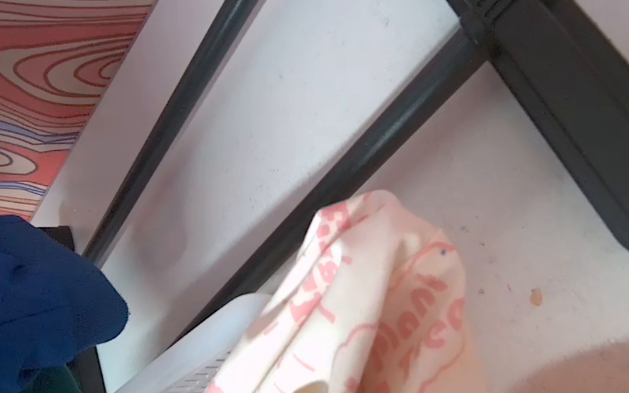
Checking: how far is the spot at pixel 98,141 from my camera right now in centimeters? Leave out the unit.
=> 59.1
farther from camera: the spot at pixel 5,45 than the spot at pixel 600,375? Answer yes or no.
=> Yes.
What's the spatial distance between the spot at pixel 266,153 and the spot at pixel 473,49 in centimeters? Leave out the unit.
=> 18.3
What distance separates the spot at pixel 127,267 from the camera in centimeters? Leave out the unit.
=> 51.5
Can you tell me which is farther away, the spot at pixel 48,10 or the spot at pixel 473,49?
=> spot at pixel 48,10
